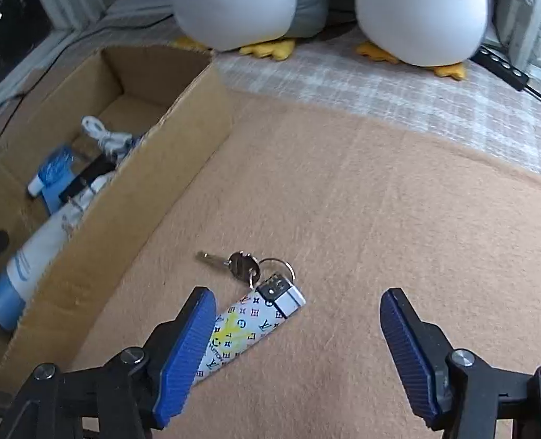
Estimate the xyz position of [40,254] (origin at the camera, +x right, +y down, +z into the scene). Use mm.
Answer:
(-157, 25, 177)

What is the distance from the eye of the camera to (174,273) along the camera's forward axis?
19.3 cm

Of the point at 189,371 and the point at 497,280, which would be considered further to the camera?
the point at 497,280

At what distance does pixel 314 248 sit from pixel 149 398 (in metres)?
0.14

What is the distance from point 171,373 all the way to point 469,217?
7.30 inches

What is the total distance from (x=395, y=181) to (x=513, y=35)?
0.23 m

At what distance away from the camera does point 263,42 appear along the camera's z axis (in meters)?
0.29

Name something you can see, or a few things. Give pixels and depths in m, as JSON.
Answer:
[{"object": "box", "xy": [150, 182], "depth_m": 0.180}, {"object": "patterned key case", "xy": [248, 327], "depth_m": 0.158}]

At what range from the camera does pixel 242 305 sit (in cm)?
16.3

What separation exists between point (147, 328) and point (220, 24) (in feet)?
0.87

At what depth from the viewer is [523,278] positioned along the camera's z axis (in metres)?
0.15

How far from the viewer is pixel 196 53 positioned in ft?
0.64

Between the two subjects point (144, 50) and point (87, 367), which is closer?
point (87, 367)

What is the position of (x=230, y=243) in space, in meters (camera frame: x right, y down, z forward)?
(-0.025, 0.015, 0.196)

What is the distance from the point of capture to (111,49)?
0.816 feet

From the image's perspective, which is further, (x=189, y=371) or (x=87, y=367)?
(x=87, y=367)

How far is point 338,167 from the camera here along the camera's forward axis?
0.686ft

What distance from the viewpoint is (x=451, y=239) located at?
0.17 metres
